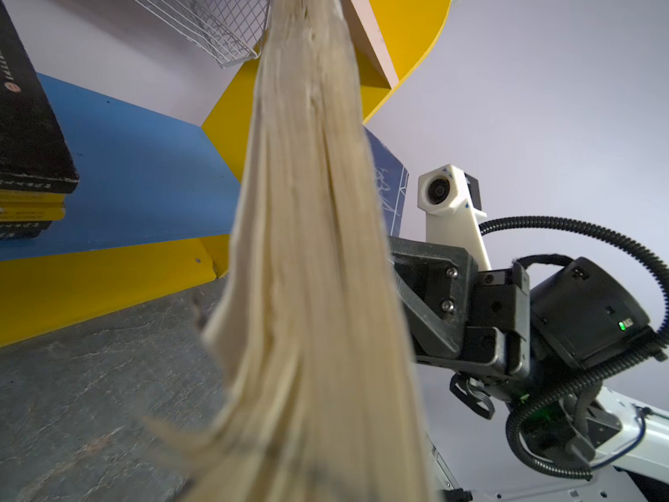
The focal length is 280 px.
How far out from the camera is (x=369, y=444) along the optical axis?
2.67 inches

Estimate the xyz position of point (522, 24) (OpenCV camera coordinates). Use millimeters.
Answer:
(384, -434, 570)

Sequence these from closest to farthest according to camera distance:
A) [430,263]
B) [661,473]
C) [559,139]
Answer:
[430,263] < [661,473] < [559,139]

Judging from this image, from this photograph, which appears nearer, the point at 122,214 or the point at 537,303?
the point at 537,303

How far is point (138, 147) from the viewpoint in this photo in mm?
331

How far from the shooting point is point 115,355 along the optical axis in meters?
0.32

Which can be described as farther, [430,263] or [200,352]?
[200,352]

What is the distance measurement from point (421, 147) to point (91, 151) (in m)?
0.61

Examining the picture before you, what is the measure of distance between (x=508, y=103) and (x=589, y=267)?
0.53 meters

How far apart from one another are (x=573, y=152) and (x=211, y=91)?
2.394ft

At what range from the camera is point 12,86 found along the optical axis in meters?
0.17

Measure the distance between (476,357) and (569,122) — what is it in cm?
63.6

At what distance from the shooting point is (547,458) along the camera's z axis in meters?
0.23

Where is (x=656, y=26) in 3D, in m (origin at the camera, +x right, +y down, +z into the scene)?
(0.581, -0.379, 0.501)

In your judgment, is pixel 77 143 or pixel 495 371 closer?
pixel 495 371

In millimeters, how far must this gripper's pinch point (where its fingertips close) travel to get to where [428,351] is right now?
95

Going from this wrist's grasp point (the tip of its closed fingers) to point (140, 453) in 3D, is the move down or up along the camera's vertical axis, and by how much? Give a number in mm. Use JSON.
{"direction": "down", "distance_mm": 141}

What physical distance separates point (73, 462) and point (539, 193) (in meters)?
0.80

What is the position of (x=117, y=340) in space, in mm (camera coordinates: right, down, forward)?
(-254, 97, 331)

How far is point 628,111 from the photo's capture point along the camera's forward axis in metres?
0.53

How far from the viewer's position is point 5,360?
0.838 feet

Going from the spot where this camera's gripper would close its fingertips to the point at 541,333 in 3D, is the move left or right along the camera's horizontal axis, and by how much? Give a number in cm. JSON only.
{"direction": "right", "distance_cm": 15.7}

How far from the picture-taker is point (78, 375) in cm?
28.7

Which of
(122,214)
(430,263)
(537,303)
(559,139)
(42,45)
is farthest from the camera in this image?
(559,139)

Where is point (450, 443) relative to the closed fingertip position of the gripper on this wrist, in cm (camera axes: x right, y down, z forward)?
(28.7, 39.2, 60.5)

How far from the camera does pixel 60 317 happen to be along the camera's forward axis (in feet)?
0.96

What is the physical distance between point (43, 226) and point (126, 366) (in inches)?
7.76
